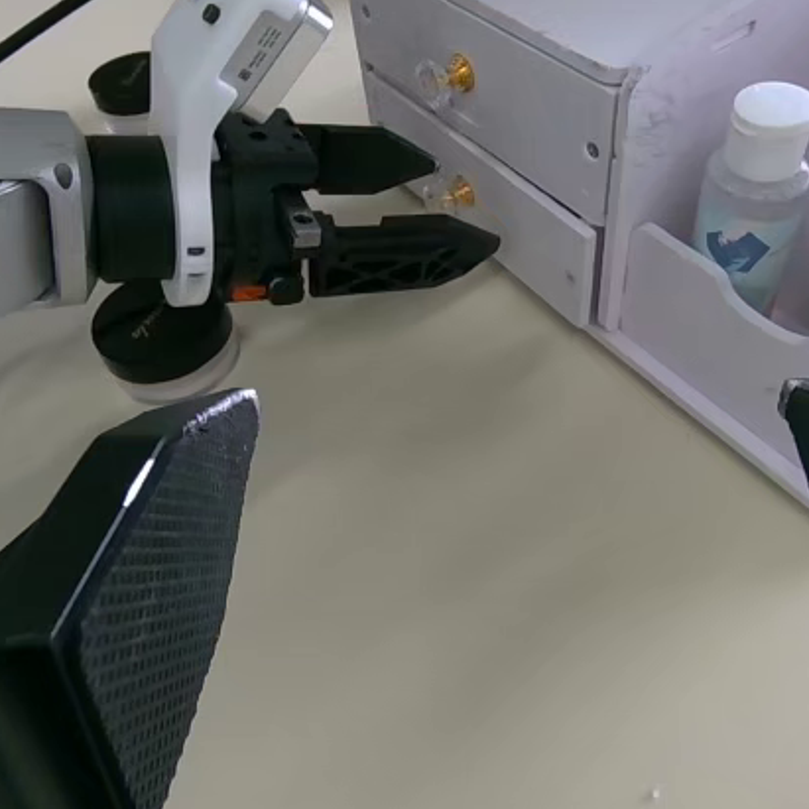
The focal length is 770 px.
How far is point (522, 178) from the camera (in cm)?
28.4
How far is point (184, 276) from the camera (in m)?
0.248
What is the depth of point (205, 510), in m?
0.082
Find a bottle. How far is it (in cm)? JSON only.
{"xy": [754, 187], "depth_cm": 22.1}
